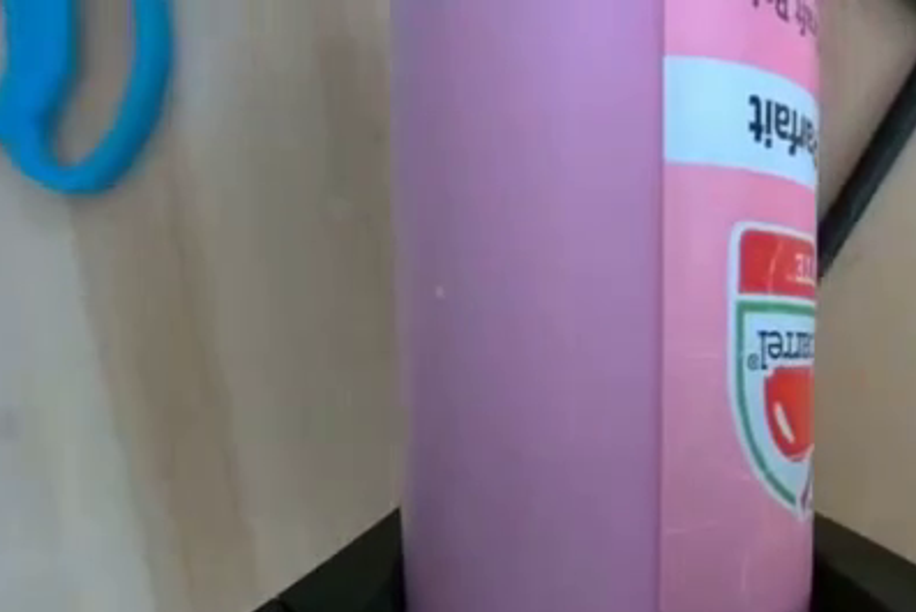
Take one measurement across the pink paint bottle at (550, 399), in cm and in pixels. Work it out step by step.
Physical size ≈ 4.2 cm
Opposite edges: (404, 399), (811, 399)
Size in pixels = 811 - 404 = 407 px
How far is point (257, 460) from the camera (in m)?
0.151
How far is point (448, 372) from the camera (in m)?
0.076
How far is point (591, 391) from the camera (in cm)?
7.0
